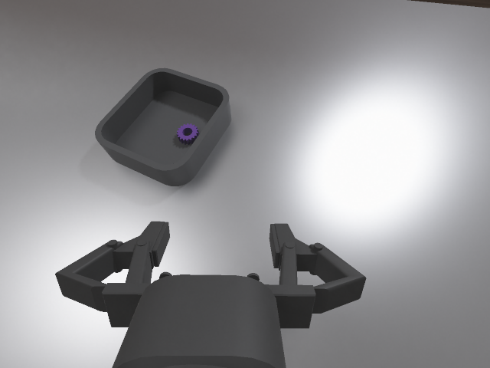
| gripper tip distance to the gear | 19.4 centimeters |
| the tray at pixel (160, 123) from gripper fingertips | 22.3 centimeters |
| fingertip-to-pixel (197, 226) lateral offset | Left by 3.1 centimeters |
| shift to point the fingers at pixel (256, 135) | Right by 3.2 centimeters, up by 0.8 centimeters |
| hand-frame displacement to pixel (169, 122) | Left by 7.6 centimeters, up by 2.0 centimeters, forward by 20.5 centimeters |
